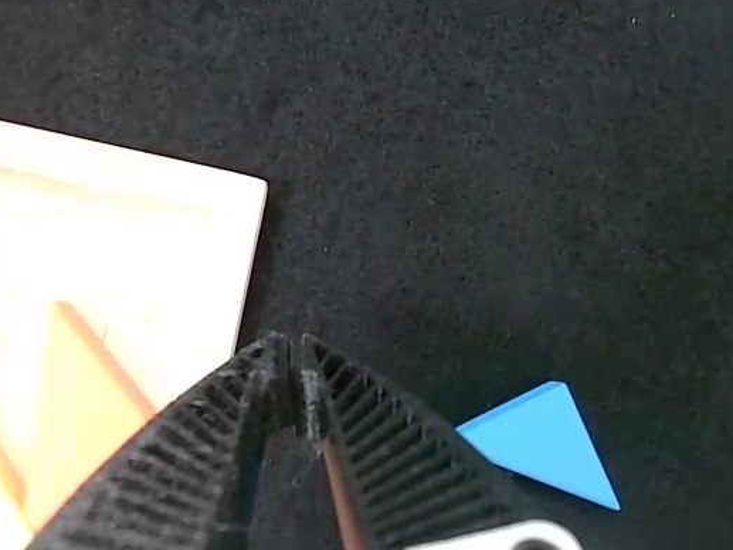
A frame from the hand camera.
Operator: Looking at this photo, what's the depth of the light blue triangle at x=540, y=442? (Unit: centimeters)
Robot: Roughly 15.8 cm.
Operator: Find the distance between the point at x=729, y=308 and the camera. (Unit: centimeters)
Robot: Roughly 17.4 cm.
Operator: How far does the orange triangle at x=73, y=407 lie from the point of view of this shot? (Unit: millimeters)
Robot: Roughly 144 mm.
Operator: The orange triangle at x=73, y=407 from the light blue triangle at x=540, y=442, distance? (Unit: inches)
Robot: Roughly 4.3 in.
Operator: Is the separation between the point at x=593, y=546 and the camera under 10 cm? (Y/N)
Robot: N.
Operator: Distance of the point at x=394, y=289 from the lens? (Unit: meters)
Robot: Roughly 0.164 m.
